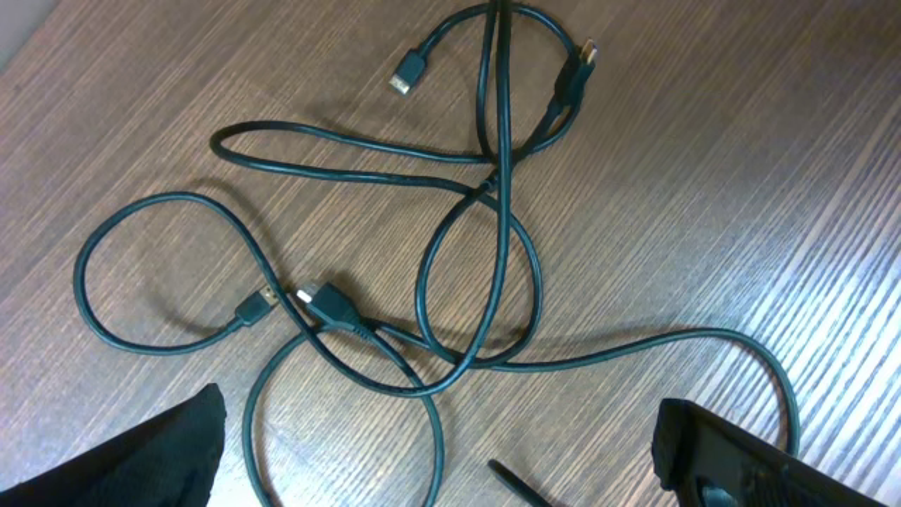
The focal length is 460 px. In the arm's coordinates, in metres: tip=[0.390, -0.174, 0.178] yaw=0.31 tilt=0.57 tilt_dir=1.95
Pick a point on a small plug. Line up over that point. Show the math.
Small plug: pixel (411, 69)
Spot straight below the gripper: (459, 354)
Gap right in the image: about -0.032 m
Gap up in the image: about 0.181 m
Image right, in the arm's axes = (cos(yaw), sin(yaw)) = (cos(0.31), sin(0.31)) = (0.952, 0.305)
Image up, in the arm's axes = (-sin(yaw), cos(yaw)) = (-0.305, 0.952)
Move = gap right * image right + gap up * image up = -0.032 * (0.952, 0.305) + 0.181 * (-0.305, 0.952) = (-0.086, 0.163) m
New position = tip + move = (0.390, -0.174) + (-0.086, 0.163) = (0.304, -0.011) m
Distance to move = sqrt((-0.086)^2 + 0.163^2) = 0.184 m
Lined up already (within 0.02 m)? 0.184 >= 0.02, so no
